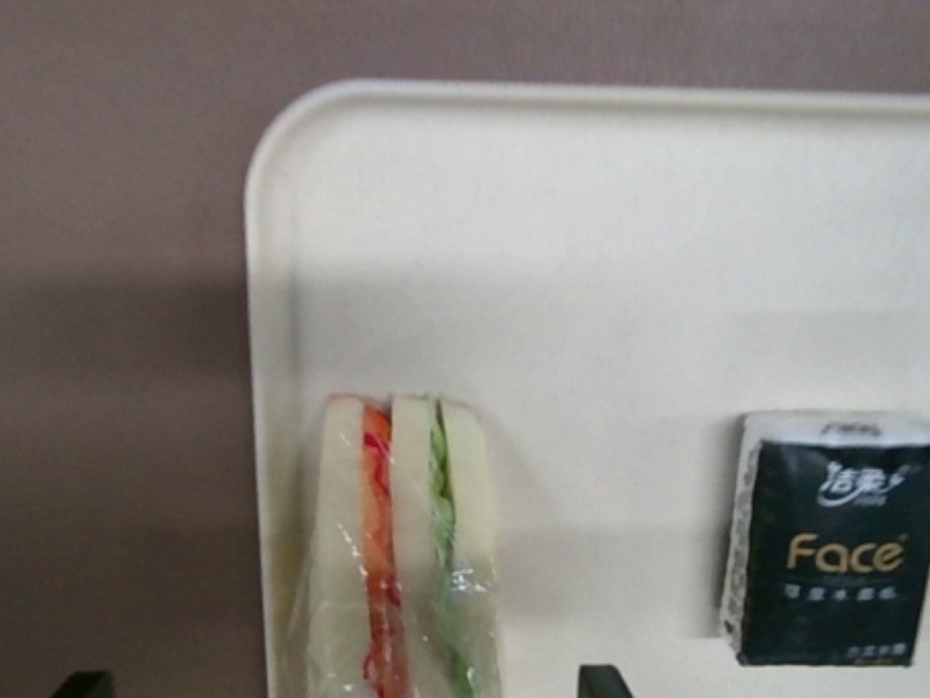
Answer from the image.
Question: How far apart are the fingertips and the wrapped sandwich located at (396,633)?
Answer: roughly 4.4 cm

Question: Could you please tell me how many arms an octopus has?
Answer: Eight arms

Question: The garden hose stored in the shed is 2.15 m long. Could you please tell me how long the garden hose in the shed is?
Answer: The garden hose is 2.15 m long.

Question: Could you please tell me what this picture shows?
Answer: A pale tray on a brown surface holds a sandwich in clear wrap and a dark packet labelled "Face", with dark tips showing at the bottom edge.

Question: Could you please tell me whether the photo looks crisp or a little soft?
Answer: A little soft

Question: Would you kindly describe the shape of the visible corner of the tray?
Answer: The visible corner of the tray is rounded.

